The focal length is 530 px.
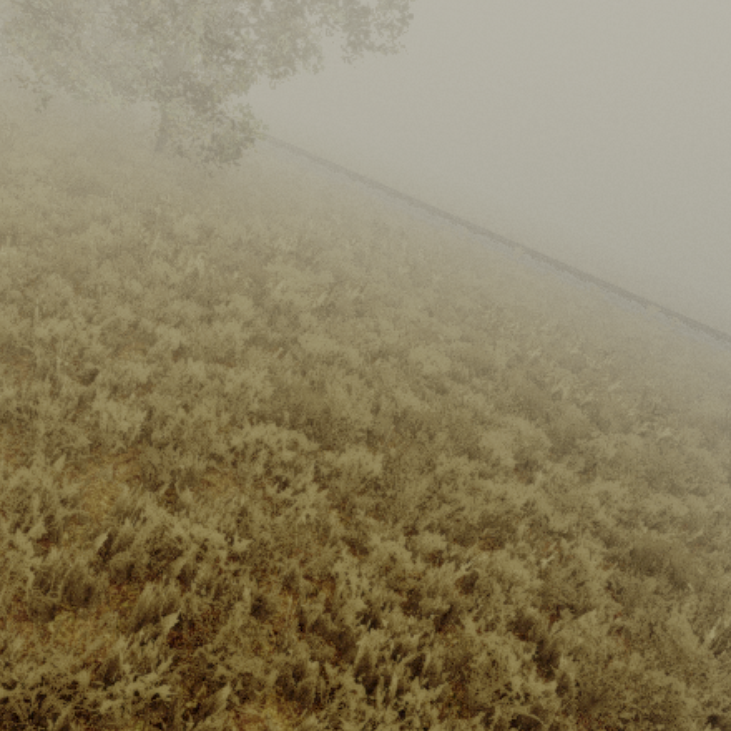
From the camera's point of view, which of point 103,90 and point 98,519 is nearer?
point 98,519

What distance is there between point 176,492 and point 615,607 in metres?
4.62

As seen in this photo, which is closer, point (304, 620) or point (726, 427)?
point (304, 620)

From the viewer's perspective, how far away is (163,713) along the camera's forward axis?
3431 millimetres

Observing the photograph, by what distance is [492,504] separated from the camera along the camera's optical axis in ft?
18.9

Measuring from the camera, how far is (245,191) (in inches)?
566

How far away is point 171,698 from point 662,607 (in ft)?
16.7

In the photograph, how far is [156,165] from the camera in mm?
13303

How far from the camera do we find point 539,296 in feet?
63.8

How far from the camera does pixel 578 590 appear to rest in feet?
20.4

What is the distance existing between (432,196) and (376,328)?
30091 mm

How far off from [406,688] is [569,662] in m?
1.56

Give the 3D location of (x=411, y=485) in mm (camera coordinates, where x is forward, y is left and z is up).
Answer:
(5482, -424, -1140)

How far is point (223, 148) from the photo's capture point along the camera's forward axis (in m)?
13.2

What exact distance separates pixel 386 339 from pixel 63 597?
20.9 feet

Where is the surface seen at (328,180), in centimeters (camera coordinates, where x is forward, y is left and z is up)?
(2394, 178, 876)

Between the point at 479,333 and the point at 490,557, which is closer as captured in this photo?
the point at 490,557

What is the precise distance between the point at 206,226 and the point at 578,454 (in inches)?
324

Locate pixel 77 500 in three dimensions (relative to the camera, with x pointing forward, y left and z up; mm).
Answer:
(4207, 2299, -1052)

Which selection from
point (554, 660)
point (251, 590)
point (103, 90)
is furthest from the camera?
point (103, 90)

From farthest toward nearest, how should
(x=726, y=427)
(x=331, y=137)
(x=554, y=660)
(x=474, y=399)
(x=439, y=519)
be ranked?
(x=331, y=137) → (x=726, y=427) → (x=474, y=399) → (x=439, y=519) → (x=554, y=660)

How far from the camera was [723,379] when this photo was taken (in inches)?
745

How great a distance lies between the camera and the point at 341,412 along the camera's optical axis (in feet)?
20.4
